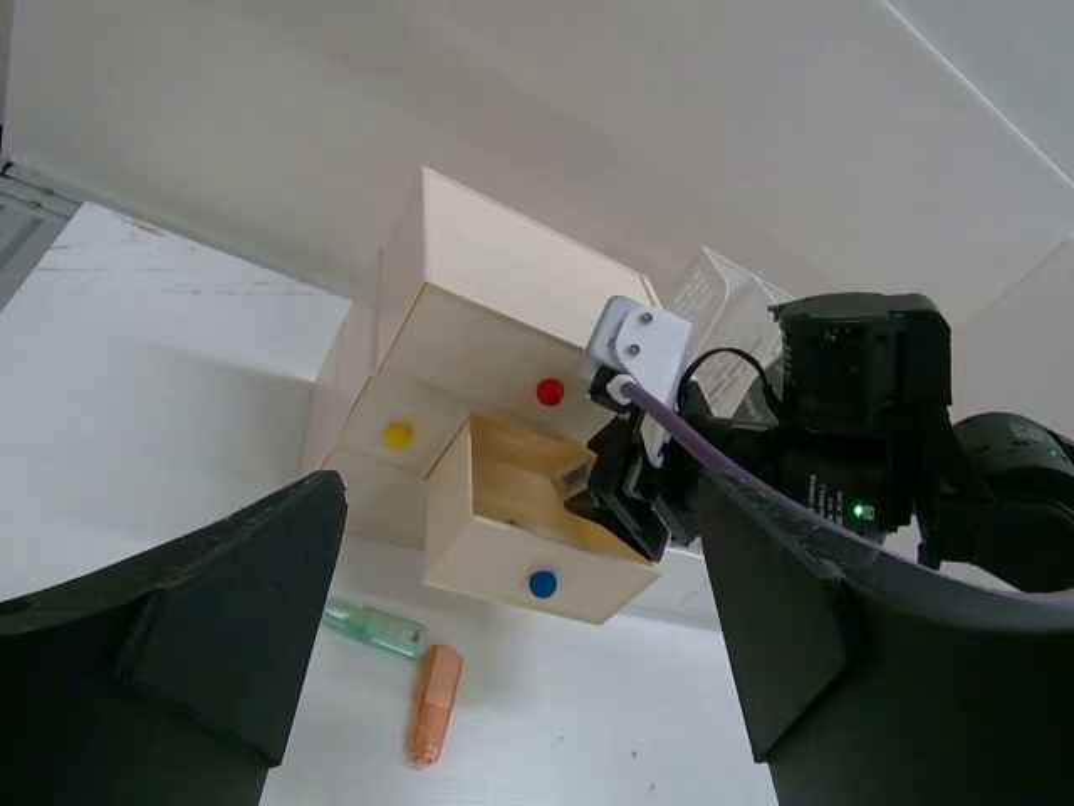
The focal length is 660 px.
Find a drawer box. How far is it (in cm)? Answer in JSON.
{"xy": [500, 536], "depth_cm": 40.8}
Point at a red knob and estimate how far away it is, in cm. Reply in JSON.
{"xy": [549, 390], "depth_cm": 44.8}
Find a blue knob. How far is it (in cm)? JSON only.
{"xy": [542, 580], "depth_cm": 43.3}
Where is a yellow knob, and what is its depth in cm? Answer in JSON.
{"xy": [396, 435], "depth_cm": 45.9}
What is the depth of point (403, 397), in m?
0.442
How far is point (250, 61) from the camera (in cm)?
60.3
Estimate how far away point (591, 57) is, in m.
0.645
